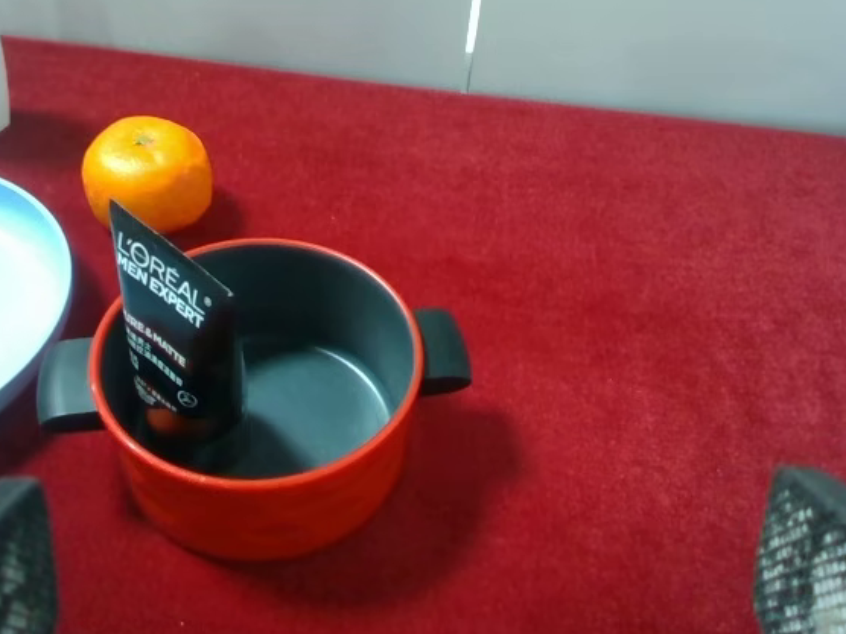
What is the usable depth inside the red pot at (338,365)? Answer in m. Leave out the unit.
0.067
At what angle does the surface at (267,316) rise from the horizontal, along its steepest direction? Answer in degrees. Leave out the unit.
84
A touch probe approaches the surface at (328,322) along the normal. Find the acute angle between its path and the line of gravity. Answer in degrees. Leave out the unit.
87
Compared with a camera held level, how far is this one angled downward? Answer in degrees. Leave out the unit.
47
